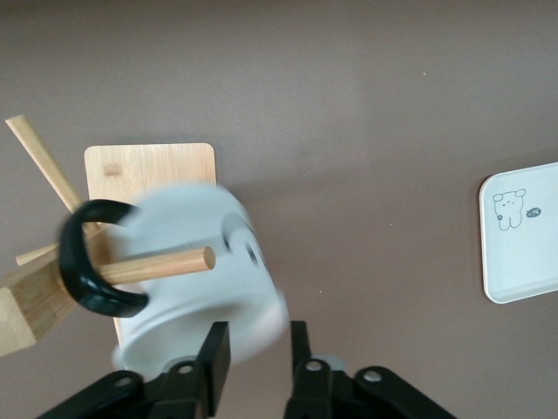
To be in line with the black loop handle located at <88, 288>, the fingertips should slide 7.3cm to the left.
